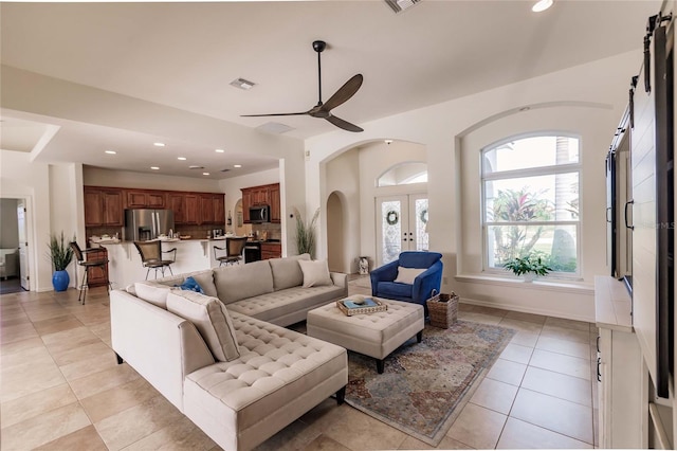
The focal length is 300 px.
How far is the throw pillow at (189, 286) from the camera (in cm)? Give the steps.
Edge pixels: (178, 286), (203, 291)
Physical size ≈ 27.4 cm
Size in the image = sqrt((203 - 178)^2 + (291 - 286)^2) = 25 px
Depth = focal length * physical size / size in the image = 300 * 27.4 / 25 = 328.8 cm
